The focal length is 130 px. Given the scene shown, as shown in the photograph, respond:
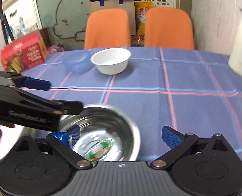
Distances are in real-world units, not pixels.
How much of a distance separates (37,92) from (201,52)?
0.635m

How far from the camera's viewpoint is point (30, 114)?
92 mm

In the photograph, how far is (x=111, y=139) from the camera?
0.209 metres

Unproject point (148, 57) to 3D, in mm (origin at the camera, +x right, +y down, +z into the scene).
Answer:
(97, -143, 430)

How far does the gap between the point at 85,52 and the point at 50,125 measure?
0.473 m

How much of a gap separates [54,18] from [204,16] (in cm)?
167.4

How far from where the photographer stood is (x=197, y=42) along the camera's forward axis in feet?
3.133

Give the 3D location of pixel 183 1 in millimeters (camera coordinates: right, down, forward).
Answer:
(628, -972, 910)

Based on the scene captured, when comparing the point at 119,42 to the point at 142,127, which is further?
the point at 119,42

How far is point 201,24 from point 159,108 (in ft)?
3.345

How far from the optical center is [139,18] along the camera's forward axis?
1.057 metres

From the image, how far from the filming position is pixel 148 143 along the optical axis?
0.677 ft

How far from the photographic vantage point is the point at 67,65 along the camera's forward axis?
0.379 m

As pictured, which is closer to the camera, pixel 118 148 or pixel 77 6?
pixel 118 148

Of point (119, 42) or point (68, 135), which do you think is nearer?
point (68, 135)

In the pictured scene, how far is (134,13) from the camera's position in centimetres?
97.3

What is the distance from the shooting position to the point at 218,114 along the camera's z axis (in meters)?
0.223

